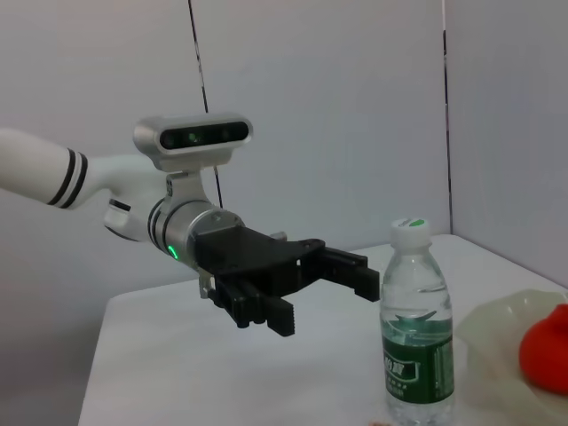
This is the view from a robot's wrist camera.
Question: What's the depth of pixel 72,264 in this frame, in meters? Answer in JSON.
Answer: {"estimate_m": 0.853}

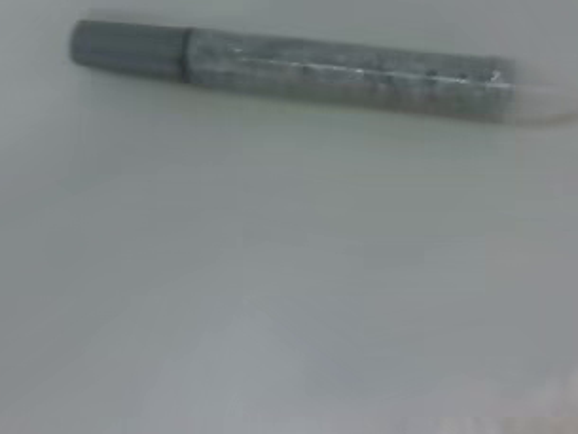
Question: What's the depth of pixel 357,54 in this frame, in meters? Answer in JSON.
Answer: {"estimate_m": 0.274}

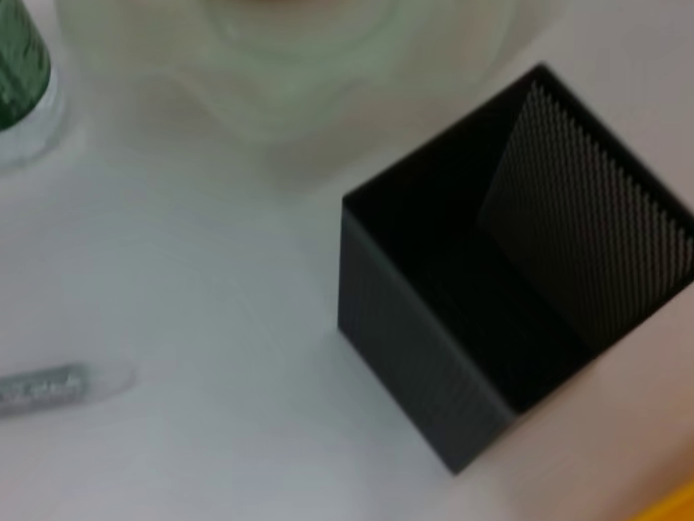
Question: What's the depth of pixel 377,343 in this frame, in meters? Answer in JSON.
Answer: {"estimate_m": 0.272}

